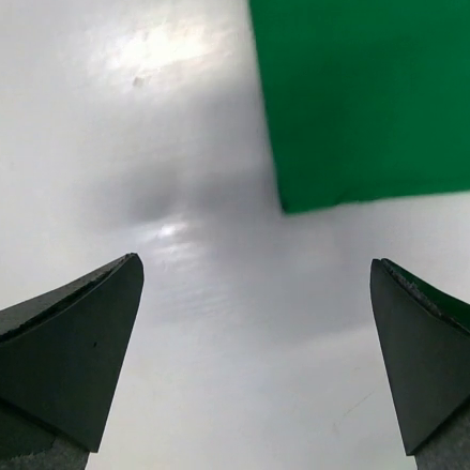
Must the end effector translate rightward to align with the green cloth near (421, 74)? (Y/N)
Y
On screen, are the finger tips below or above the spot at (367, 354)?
above
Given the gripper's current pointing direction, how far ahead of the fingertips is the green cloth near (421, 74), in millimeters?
102 mm
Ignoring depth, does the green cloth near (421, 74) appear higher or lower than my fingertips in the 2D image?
higher
